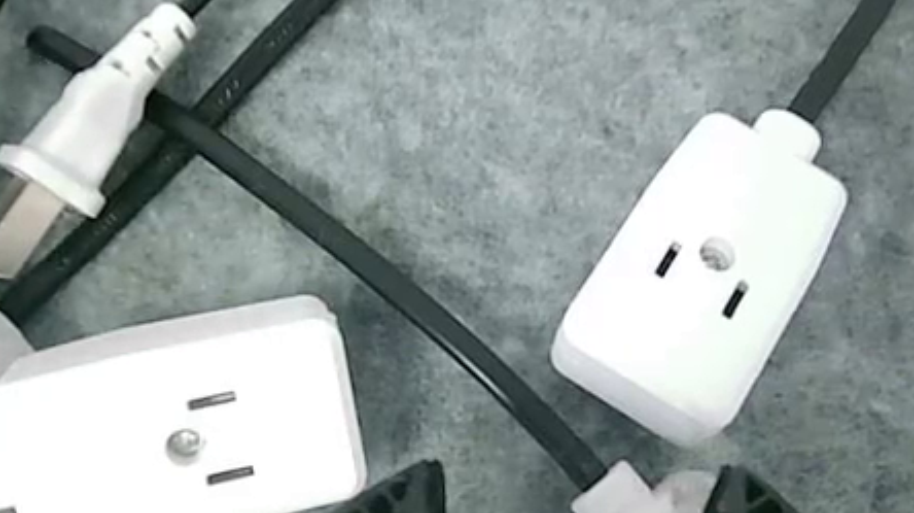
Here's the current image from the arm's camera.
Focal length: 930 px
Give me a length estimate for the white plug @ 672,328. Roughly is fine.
The maximum extent of the white plug @ 672,328 is roughly 59 millimetres.
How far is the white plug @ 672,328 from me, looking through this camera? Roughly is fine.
The white plug @ 672,328 has a depth from the camera of 142 millimetres.
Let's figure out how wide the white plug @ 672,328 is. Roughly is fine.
The estimated width of the white plug @ 672,328 is 30 millimetres.
